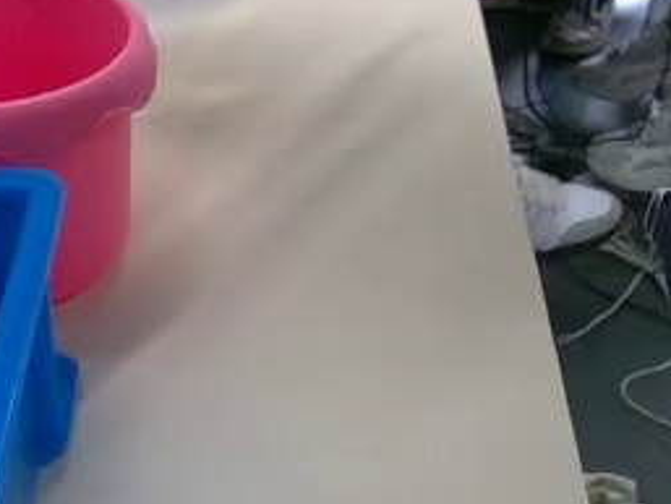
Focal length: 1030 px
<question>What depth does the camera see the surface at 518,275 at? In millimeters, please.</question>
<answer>403 mm</answer>
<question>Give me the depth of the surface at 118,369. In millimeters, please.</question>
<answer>345 mm</answer>
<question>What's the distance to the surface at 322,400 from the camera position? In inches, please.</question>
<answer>13.5 in</answer>
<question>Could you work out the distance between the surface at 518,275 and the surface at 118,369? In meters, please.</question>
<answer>0.158 m</answer>
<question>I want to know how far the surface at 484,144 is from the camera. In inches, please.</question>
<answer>18.5 in</answer>
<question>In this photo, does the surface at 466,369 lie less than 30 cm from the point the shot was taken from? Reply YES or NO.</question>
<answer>NO</answer>
